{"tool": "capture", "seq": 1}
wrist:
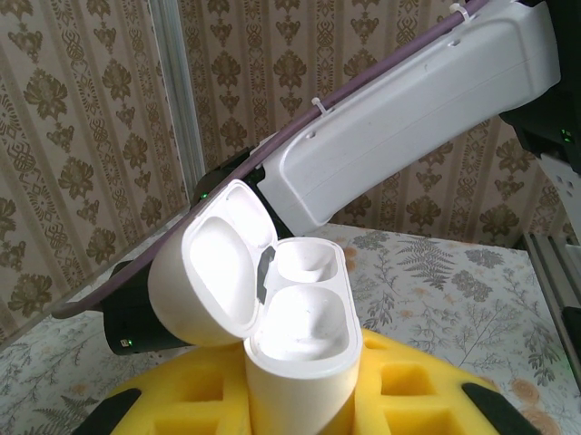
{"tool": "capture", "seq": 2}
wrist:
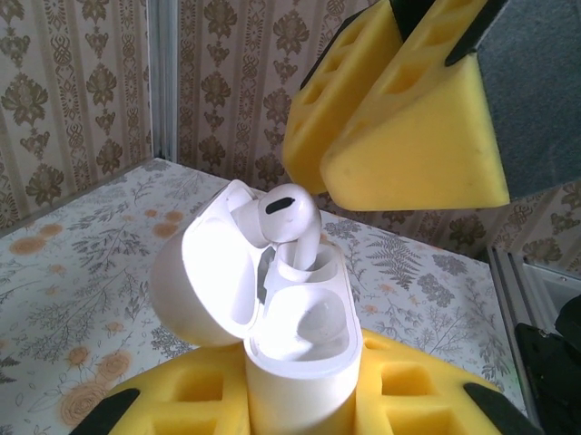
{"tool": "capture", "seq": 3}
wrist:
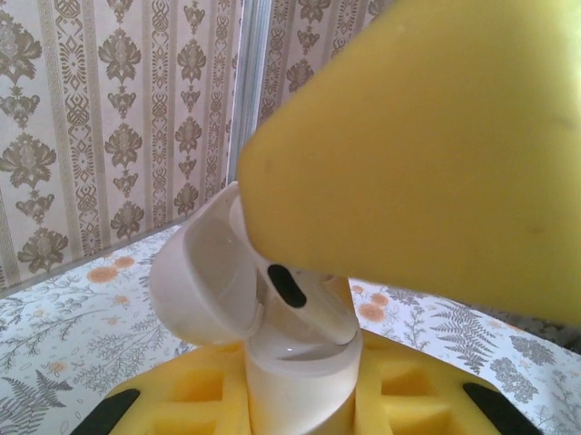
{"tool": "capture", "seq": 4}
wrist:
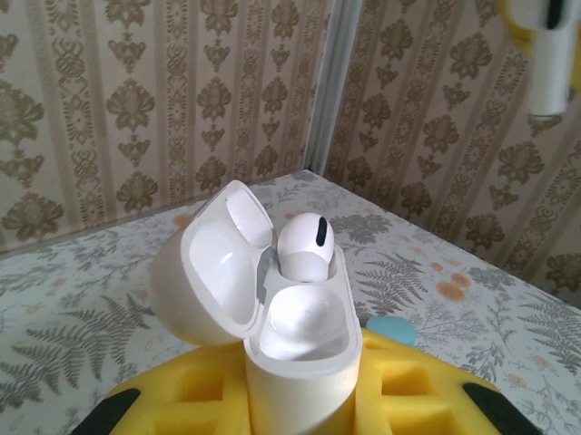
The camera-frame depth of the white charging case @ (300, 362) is 57mm.
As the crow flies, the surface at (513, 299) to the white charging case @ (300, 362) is 571mm.
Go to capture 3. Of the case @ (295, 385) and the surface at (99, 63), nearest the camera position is the case @ (295, 385).
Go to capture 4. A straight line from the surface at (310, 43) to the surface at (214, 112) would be 251mm long.
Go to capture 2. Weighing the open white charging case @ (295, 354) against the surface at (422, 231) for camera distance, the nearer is the open white charging case @ (295, 354).
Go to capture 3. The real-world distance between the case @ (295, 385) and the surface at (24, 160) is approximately 540mm.
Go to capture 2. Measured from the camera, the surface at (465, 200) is 78mm away.
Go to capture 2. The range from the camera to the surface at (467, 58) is 64mm.
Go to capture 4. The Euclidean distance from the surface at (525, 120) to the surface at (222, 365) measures 646mm.
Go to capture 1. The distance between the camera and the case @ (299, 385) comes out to 56mm.
